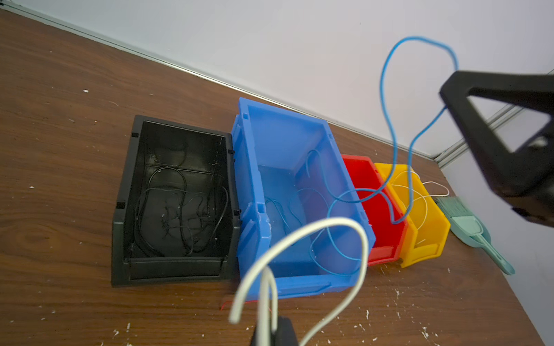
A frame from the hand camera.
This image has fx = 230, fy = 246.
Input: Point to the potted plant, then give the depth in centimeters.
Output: no potted plant in view
Input: Give the pixel coordinates of the black bin.
Output: x=172, y=278
Input: Is the red bin out past 25 cm from the camera?
Output: yep
Input: Distance of the spot at x=124, y=14 relative to the spot at x=479, y=318? A rough figure will do.
Output: 89 cm
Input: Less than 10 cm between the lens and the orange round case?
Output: not in this picture
Input: What depth would a depth sensor at the camera report for the blue bin? A rough figure will do.
Output: 27 cm
Input: Estimate the camera's range to the yellow bin. A rough figure will do.
Output: 43 cm
